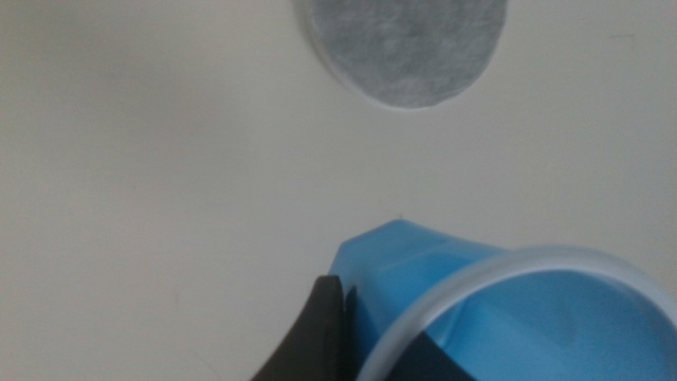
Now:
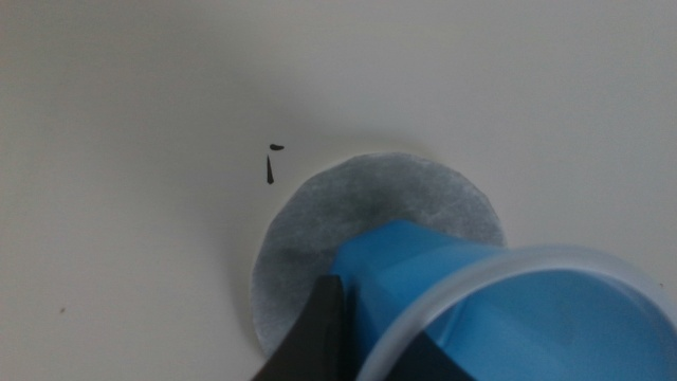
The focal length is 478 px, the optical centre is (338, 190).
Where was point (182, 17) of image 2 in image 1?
out of view
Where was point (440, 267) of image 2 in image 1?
moved
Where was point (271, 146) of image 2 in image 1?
out of view
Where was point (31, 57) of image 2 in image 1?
out of view
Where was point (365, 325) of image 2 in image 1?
on the gripper
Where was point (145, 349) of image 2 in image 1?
[229, 25]
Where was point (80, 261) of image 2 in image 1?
out of view
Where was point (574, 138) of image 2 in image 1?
out of view
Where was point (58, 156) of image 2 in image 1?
out of view
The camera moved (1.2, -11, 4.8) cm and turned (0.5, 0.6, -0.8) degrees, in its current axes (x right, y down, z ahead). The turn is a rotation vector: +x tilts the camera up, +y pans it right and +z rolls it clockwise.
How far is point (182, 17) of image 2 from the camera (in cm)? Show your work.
Match in image 1: out of view, so can't triangulate
Depth ≈ 14.1 cm
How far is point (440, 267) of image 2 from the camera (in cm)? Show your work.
Match in image 1: it moved, so can't triangulate
Depth ≈ 14.0 cm
